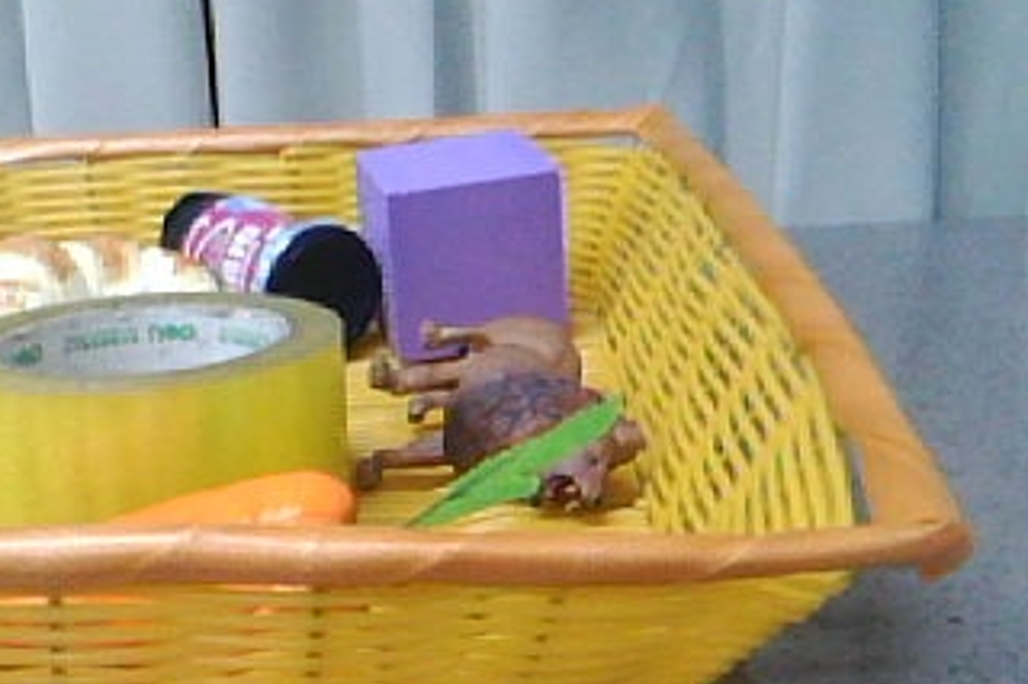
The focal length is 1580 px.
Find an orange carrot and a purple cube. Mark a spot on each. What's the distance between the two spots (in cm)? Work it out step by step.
Orange carrot: at (300, 499), depth ≈ 32.3 cm
Purple cube: at (464, 216), depth ≈ 52.0 cm
Difference in the image plane ≈ 10.5 cm
Depth difference = 52.0 − 32.3 = 19.7 cm
Total distance = √(difference in the image plane² + depth difference²) = √(10.5² + 19.7²) = 22.3 cm
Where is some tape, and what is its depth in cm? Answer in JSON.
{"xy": [78, 412], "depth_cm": 37.2}
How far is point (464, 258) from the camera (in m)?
0.526
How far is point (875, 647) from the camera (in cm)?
35.8
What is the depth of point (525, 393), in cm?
42.2
